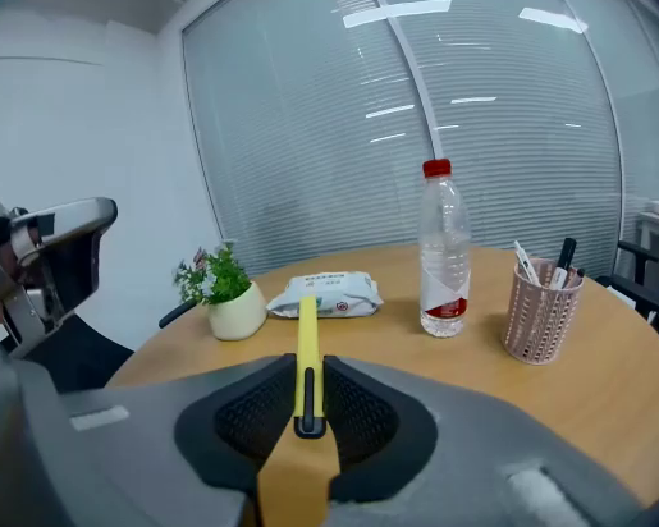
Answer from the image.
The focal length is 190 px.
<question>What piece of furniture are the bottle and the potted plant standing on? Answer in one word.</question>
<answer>Table</answer>
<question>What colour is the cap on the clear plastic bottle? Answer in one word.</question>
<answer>Red</answer>
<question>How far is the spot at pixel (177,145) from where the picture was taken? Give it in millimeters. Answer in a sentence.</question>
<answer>In camera coordinates, the spot at pixel (177,145) has a depth of 787 mm.</answer>
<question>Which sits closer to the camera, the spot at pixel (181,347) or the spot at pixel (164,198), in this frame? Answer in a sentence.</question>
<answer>Of the spot at pixel (181,347) and the spot at pixel (164,198), nearest the camera position is the spot at pixel (181,347).</answer>
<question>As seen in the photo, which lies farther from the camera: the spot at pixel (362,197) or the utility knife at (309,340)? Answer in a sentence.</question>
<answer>Seen from the camera, of the spot at pixel (362,197) and the utility knife at (309,340) the further one is the spot at pixel (362,197).</answer>
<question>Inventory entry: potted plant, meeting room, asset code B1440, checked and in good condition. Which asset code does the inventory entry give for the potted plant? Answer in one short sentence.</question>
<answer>The potted plant's asset code is B1440.</answer>
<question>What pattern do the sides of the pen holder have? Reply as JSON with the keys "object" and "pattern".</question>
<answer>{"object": "pen holder", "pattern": "perforated with small holes"}</answer>
